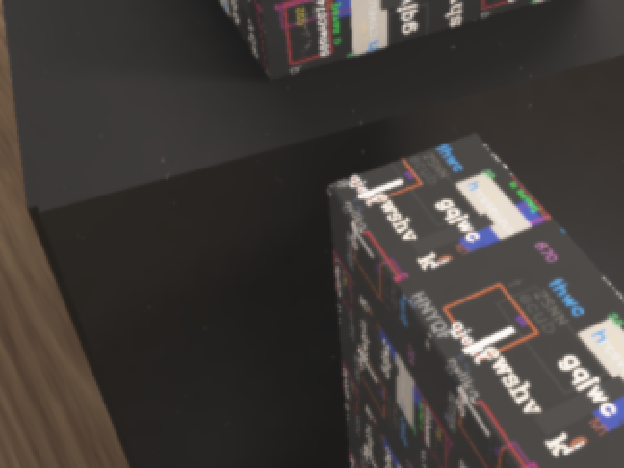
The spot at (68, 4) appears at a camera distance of 378 mm.
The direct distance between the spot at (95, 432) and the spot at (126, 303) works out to 265 mm.
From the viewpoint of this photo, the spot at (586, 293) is 242 mm away.
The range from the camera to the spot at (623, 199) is 395 mm.
